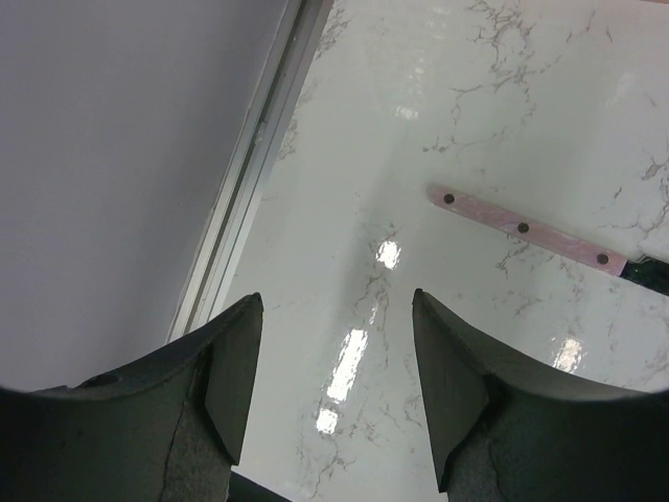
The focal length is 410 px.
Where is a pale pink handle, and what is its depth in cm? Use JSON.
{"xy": [463, 204], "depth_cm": 24.5}
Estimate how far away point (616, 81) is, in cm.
23.6
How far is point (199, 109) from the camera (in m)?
0.272
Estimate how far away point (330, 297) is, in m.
0.267
